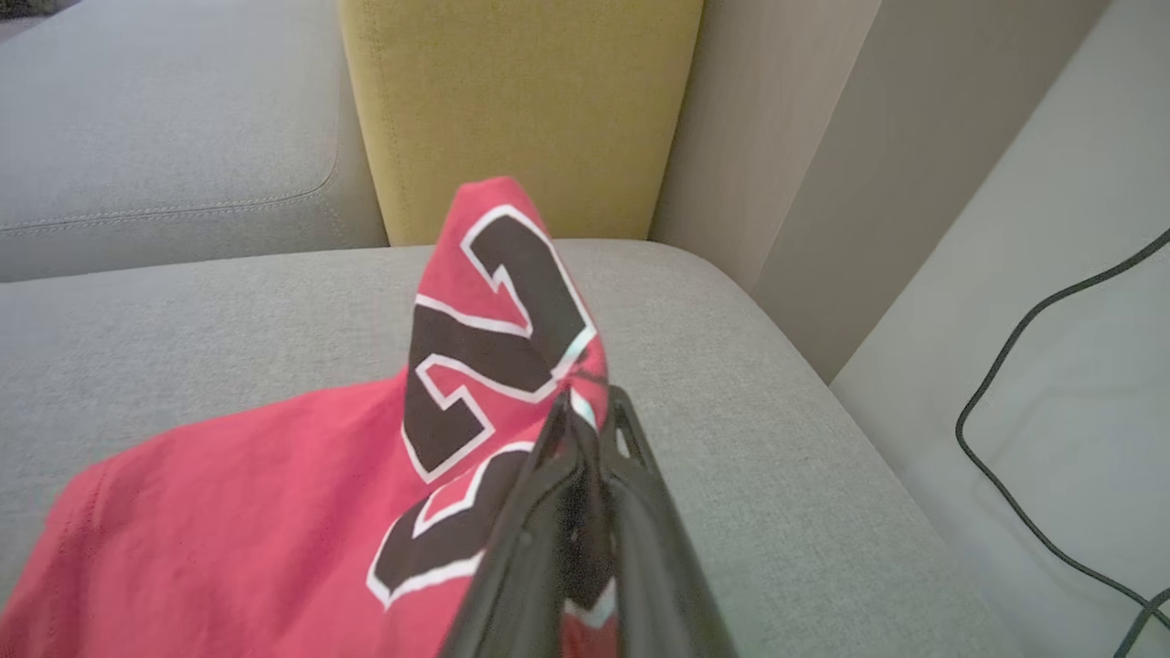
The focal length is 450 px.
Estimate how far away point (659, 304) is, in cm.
34.1
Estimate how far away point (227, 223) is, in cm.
43.2
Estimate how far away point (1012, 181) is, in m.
0.428
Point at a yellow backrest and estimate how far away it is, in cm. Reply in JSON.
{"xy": [513, 111], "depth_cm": 39.3}
